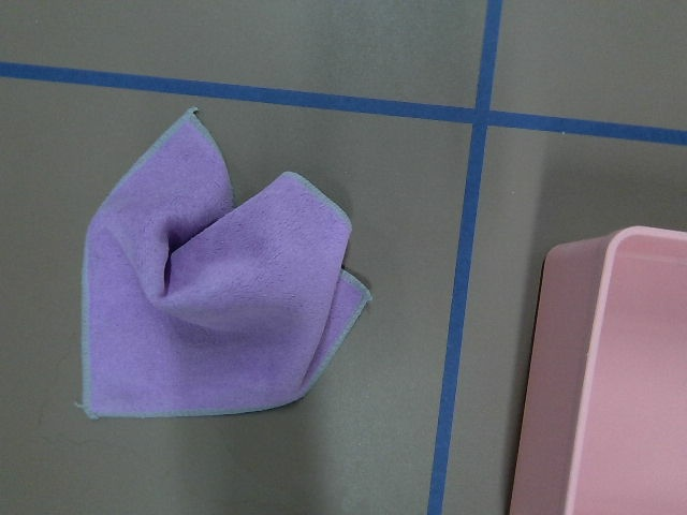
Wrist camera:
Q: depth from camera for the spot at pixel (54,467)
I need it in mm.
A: 353 mm.
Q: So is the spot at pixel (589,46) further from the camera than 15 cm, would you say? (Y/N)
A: Y.
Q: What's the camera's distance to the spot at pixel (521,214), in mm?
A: 339 mm.
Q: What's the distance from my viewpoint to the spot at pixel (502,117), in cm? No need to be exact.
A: 34 cm.
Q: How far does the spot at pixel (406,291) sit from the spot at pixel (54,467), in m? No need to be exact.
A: 0.28 m.
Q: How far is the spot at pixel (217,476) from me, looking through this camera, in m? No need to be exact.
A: 0.35 m.
